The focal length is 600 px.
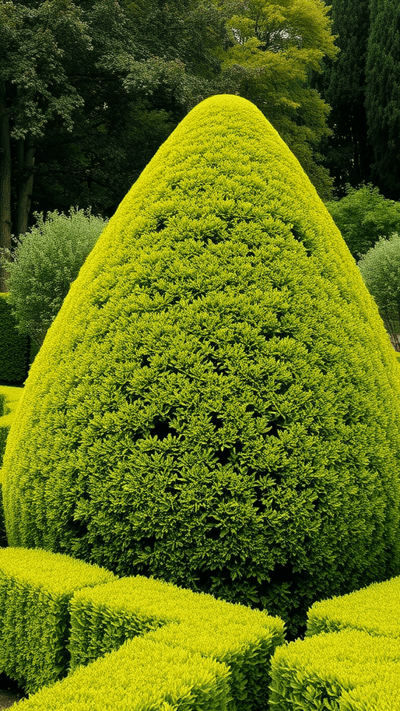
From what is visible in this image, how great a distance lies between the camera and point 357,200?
109 feet

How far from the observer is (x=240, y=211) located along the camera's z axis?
11.9 ft

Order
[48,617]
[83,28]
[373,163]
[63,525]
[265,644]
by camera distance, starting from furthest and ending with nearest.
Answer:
[373,163], [83,28], [63,525], [48,617], [265,644]

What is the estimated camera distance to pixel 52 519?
11.7ft

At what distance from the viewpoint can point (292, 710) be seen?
2.35m

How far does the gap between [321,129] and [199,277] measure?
35.6 m

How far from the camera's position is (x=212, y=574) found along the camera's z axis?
320 centimetres

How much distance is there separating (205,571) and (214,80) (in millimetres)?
26843

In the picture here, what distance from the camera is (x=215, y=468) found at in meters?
3.13

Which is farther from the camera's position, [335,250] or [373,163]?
[373,163]

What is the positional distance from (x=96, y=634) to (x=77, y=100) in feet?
78.0

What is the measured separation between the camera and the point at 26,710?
2001 mm

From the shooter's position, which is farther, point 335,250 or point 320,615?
point 335,250

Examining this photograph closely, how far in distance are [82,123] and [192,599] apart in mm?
27930

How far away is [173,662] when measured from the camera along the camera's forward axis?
7.36 ft

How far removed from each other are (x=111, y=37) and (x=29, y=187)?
7503 mm

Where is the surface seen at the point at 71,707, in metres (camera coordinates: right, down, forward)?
(-0.42, 1.14, 1.96)

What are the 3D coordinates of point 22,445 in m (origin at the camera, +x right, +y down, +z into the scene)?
(-1.16, 0.58, 3.90)

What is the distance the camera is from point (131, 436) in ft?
10.8

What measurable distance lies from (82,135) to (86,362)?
26874 mm

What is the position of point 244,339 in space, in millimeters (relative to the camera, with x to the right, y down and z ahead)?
(246, -86, 3286)

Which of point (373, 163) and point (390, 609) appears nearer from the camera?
point (390, 609)

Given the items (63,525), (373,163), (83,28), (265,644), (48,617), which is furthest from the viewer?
(373,163)
